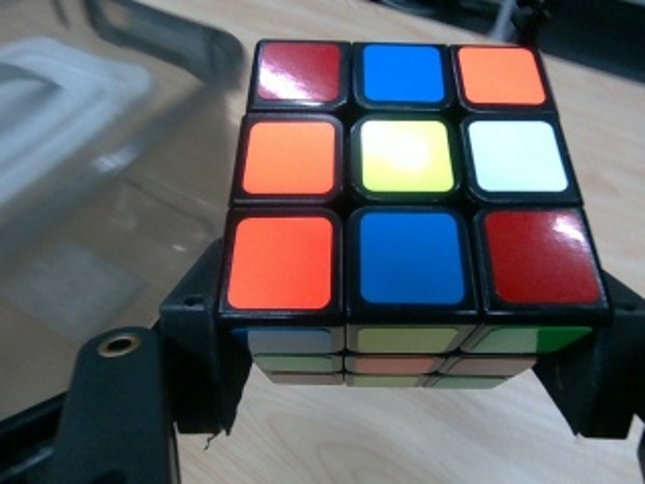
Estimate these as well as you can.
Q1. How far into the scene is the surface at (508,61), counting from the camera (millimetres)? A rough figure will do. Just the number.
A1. 85

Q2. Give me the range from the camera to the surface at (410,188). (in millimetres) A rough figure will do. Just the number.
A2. 73

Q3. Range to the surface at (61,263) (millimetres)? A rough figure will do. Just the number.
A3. 293

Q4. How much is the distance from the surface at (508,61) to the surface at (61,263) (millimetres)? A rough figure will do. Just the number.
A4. 298

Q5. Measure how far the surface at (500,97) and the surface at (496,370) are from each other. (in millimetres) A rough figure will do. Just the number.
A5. 54

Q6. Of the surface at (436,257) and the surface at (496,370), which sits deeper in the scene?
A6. surface at (496,370)

